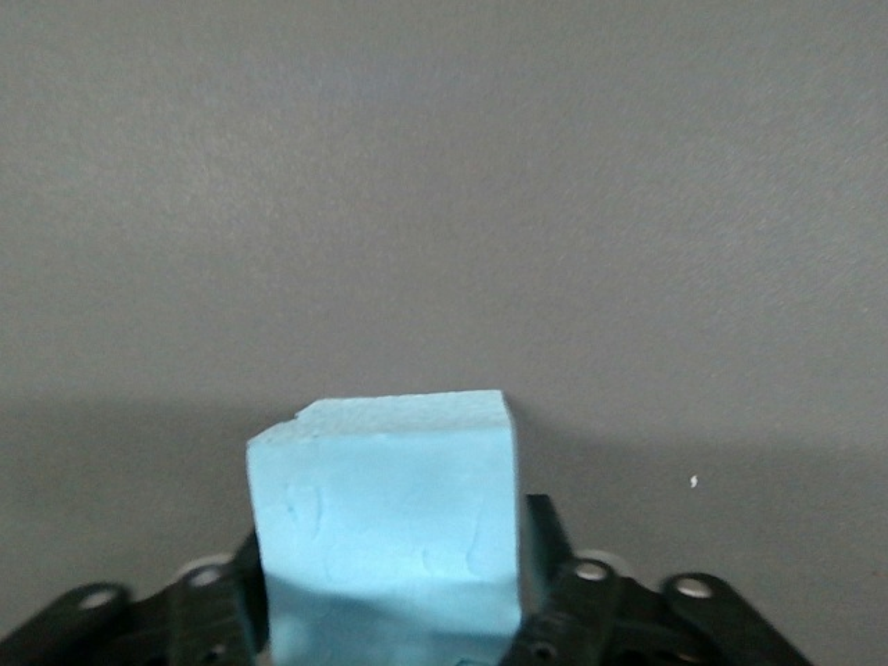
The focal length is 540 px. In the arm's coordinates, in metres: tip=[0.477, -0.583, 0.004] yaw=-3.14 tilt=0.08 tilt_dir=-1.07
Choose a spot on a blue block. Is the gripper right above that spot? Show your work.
Blue block: at (387, 521)
Spot straight below the gripper: (414, 542)
Gap right in the image: about -0.001 m
Gap up in the image: about 0.022 m
Image right, in the arm's axes = (cos(yaw), sin(yaw)) = (cos(-3.14), sin(-3.14)) = (-1.000, -0.002)
Image up, in the arm's axes = (-sin(yaw), cos(yaw)) = (0.002, -1.000)
Move = gap right * image right + gap up * image up = -0.001 * (-1.000, -0.002) + 0.022 * (0.002, -1.000) = (0.001, -0.022) m
Goal = tip + move = (0.477, -0.583) + (0.001, -0.022) = (0.478, -0.605) m
Length of the move = sqrt(0.001^2 + (-0.022)^2) = 0.022 m
Lined up (within 0.02 m)? 0.022 >= 0.02, so no
